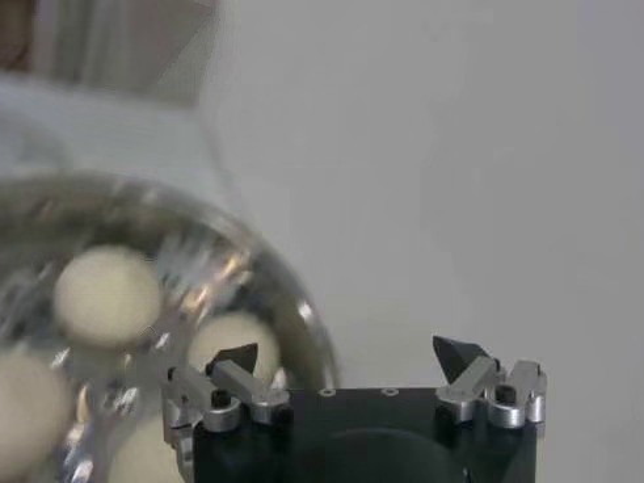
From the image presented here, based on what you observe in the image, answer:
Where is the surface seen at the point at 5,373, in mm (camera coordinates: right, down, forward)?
(-183, 76, 252)

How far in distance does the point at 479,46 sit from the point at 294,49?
11.76 inches

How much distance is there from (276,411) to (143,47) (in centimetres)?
114.0

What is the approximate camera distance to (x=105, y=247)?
0.381m

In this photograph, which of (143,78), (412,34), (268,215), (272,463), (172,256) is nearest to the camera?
(272,463)

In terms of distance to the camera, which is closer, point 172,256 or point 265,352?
point 265,352

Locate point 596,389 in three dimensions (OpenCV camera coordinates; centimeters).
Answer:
(22.0, 11.8, 34.0)

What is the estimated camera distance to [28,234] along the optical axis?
0.339 m

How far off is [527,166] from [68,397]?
1.298 ft

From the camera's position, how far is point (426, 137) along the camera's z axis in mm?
461

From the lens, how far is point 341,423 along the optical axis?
0.146m

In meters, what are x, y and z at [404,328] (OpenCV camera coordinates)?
(0.092, 0.097, 0.483)

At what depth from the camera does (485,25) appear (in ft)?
1.356

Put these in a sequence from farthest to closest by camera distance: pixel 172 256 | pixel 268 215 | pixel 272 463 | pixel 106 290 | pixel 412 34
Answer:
pixel 268 215 > pixel 412 34 > pixel 172 256 > pixel 106 290 > pixel 272 463

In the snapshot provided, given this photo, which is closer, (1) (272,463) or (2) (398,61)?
(1) (272,463)

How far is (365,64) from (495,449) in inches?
18.95

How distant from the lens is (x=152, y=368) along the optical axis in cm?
33.3

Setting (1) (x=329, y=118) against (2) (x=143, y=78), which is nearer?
(1) (x=329, y=118)

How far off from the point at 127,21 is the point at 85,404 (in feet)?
3.728

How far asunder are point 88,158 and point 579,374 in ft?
2.241

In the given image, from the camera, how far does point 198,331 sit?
36.5 centimetres

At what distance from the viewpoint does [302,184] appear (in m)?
0.613

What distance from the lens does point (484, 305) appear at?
0.413 metres
